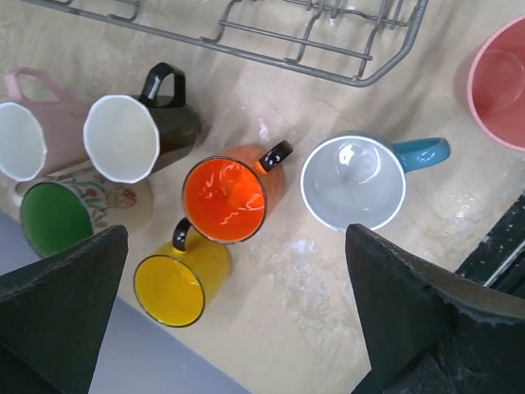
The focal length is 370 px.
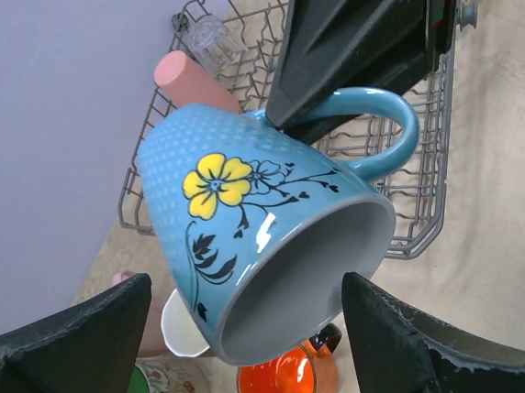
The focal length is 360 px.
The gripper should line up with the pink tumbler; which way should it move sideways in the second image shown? Left
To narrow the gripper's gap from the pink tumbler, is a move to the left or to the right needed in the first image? Right
